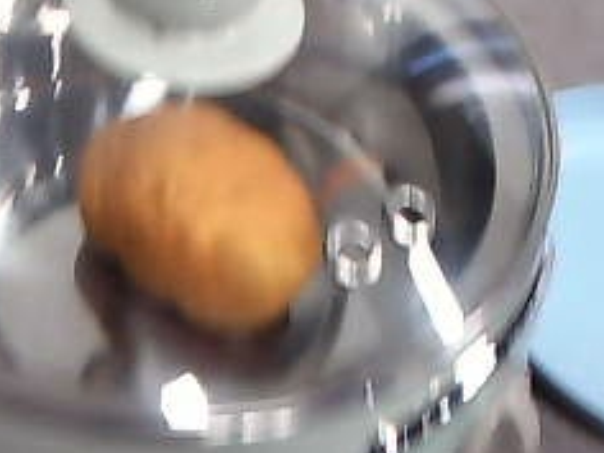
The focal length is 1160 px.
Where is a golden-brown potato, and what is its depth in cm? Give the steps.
Position in the image: (200, 206)
Edges: (95, 139), (306, 280)
Size in pixels = sqrt((306 - 95)^2 + (280 - 139)^2) = 254 px
Real size ≈ 8.8 cm
Distance from the camera = focal length * real size / size in pixels = 1160 * 8.8 / 254 = 40.2 cm
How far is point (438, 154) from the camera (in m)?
0.417
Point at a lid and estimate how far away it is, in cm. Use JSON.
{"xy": [19, 6], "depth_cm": 41.5}
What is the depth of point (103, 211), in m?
0.389
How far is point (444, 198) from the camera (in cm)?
40.8
